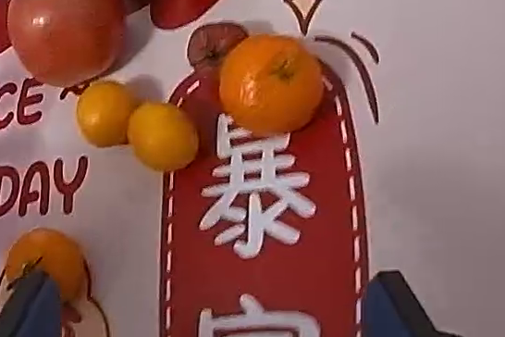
**Question:** If x runs from the photo's left edge rightward, is the yellow fruit at (161,134)'s x minus the apple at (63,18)'s x positive?
**Answer:** yes

**Question:** Which way would you flick the yellow fruit at (161,134), left or right from the camera's view, to widen its gap to the apple?
**Answer:** right

**Question:** If the gripper ignored the item closer to the image's top edge, which of the yellow fruit at (161,134) or the apple would it pick?
**Answer:** the yellow fruit

